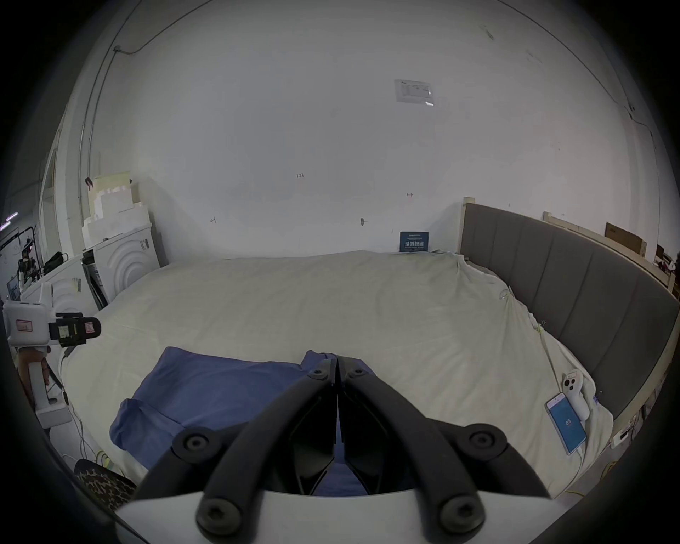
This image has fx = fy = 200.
Operator: For the surface at (193, 258) and the surface at (299, 368), whose distance to the camera is larger?
Robot: surface at (193, 258)
Operator: For the surface at (277, 375) and the surface at (253, 162), whose distance to the camera is larger?
Robot: surface at (253, 162)
Operator: For the surface at (509, 205) and the surface at (234, 404), whose distance to the camera is larger?
Robot: surface at (509, 205)
Operator: how far away is the surface at (248, 242) from the camera in this shot
[millimetres]
Robot: 1200
Operator: How far apart are the surface at (193, 258) and the surface at (509, 205) in real space, point to point, in millimetres?
Robot: 2294
